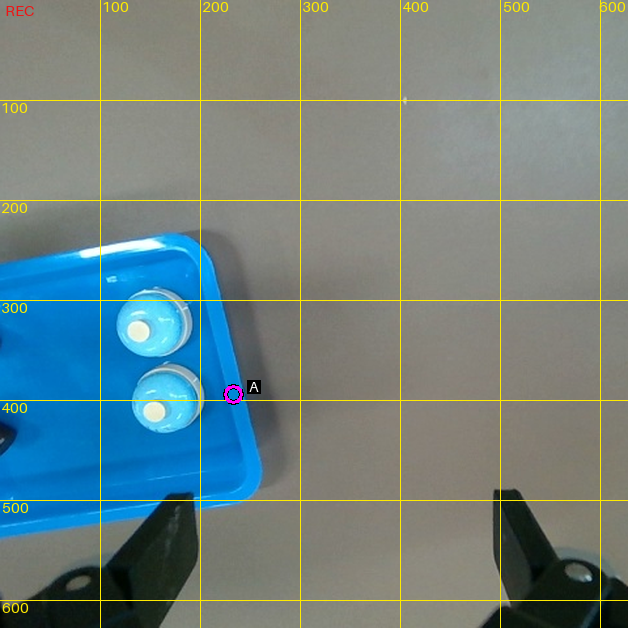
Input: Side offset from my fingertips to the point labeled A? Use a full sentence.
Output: The TCP must translate sideways to align with the point labeled A, by 11.8 cm to the left.
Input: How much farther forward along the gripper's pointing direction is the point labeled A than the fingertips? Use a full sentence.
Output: The axial distance from the jaws to the point labeled A is 29.9 cm.
